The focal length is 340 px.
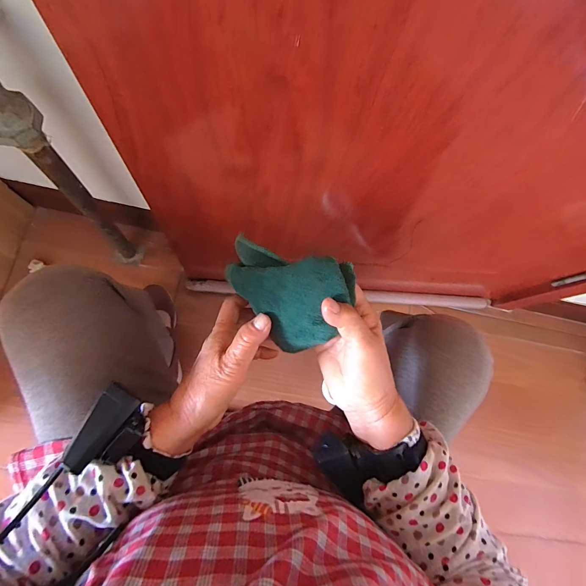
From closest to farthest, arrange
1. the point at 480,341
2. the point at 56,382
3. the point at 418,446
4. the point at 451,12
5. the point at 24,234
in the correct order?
the point at 451,12
the point at 418,446
the point at 56,382
the point at 480,341
the point at 24,234

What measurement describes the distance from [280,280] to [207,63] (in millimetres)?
168

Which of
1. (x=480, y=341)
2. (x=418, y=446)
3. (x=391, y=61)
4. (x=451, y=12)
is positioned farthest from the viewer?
(x=480, y=341)

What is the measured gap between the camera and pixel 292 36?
212 mm

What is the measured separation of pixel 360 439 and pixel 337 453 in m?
0.03

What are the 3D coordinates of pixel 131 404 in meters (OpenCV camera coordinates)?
(-0.138, 0.095, 0.287)

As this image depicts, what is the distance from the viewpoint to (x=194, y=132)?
0.30 metres

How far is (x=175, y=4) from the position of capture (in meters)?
0.19

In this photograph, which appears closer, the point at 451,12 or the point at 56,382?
the point at 451,12

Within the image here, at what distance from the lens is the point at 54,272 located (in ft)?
1.18

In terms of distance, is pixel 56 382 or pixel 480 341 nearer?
pixel 56 382

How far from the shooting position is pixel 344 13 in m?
0.20

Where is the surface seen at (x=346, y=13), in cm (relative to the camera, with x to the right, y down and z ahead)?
(3.1, -16.3, 19.7)

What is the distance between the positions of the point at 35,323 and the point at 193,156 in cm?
23.8

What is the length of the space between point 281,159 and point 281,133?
0.04m

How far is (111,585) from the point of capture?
0.19m

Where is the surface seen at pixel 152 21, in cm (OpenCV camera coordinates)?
(-8.4, -16.2, 20.1)

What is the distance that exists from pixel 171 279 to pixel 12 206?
36.9 cm

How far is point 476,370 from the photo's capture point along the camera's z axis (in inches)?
15.57

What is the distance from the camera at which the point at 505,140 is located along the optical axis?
0.990ft

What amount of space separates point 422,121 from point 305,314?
0.622 feet

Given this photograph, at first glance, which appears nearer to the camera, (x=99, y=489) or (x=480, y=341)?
(x=99, y=489)

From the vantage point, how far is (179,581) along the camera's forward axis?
0.19 metres
